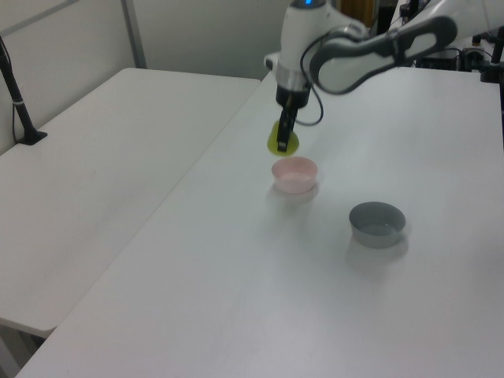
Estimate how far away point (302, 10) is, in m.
0.907
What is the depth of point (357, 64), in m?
0.860
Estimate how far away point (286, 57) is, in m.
0.983
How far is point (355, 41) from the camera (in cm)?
89.3
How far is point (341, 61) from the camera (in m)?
0.860
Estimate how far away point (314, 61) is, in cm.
89.0
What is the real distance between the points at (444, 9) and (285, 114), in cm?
38.9
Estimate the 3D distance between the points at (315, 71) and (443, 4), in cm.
24.0
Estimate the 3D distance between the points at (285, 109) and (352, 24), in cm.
22.9
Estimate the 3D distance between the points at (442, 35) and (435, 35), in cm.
1.3
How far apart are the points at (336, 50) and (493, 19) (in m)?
0.262
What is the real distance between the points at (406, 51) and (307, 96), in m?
0.267
